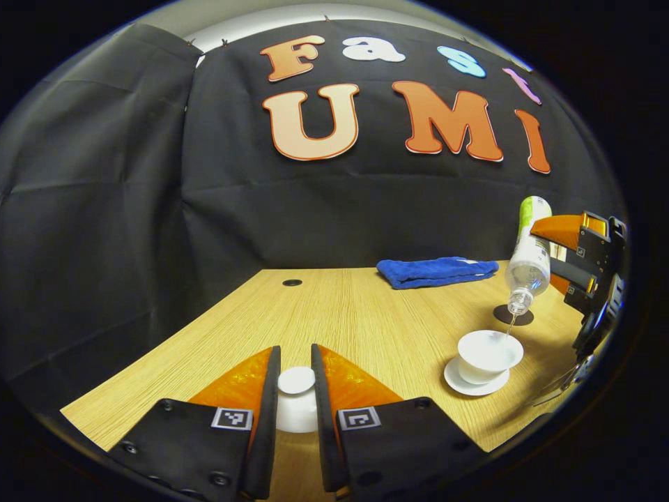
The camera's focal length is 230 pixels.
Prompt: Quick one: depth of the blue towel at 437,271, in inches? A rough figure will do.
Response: Approximately 23 inches.

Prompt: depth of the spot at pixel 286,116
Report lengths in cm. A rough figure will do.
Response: Approximately 62 centimeters.

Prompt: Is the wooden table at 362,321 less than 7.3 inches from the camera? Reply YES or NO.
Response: NO.

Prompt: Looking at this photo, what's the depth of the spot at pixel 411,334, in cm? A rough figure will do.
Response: Approximately 34 centimeters.

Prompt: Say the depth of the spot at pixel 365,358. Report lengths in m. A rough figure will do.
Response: Approximately 0.29 meters.

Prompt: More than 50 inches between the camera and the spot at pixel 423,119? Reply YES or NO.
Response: NO.

